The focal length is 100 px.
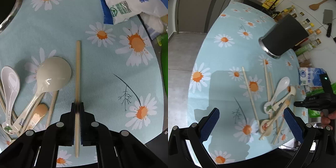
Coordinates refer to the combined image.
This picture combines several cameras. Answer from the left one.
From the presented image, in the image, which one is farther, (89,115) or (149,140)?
(149,140)

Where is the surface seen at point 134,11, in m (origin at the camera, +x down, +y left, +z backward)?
(-0.092, -0.067, -0.087)

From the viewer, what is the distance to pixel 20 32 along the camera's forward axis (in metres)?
0.12

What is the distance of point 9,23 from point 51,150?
202 millimetres

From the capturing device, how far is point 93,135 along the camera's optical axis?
0.238 feet

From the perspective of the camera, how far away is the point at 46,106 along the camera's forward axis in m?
0.13

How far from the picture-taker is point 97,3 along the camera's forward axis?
4.20 inches

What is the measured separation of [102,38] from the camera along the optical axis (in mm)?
116

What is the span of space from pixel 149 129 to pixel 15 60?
0.26 m

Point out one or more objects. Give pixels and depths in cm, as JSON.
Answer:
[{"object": "desk", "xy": [101, 87], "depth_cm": 12.6}]

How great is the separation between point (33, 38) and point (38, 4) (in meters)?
0.07

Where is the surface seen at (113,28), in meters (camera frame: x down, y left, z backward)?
(-0.075, -0.041, -0.113)

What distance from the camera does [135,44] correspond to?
0.12 m

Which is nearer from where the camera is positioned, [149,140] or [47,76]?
[47,76]

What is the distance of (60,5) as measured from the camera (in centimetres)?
10.8

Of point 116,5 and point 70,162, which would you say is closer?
point 116,5

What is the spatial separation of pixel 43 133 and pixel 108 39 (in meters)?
0.13

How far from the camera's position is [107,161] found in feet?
0.14
